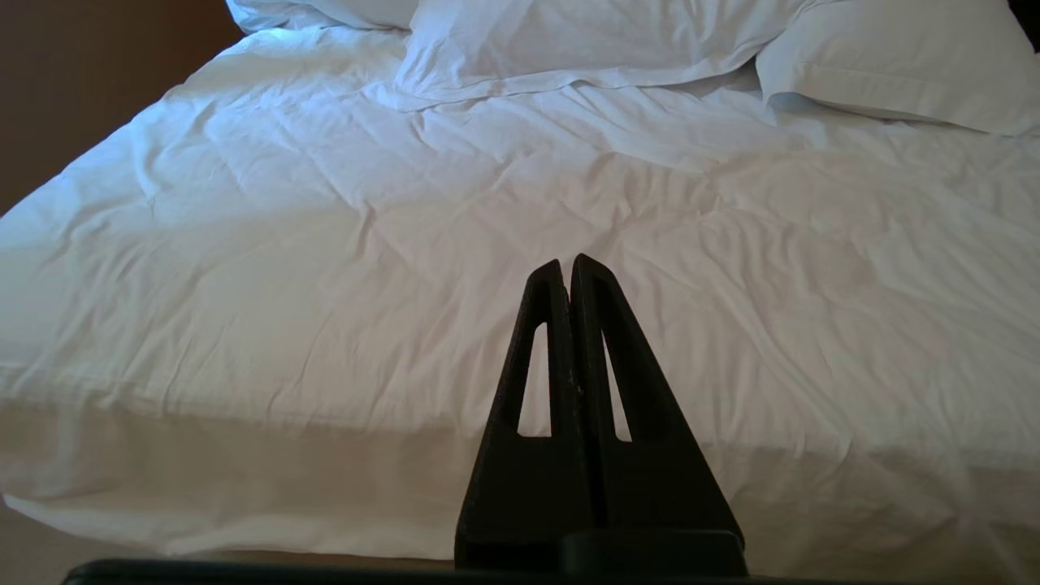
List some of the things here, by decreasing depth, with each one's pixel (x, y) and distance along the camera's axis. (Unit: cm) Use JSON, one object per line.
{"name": "white pillow", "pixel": [458, 49], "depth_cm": 93.6}
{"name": "white pillow", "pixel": [968, 63], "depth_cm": 79.5}

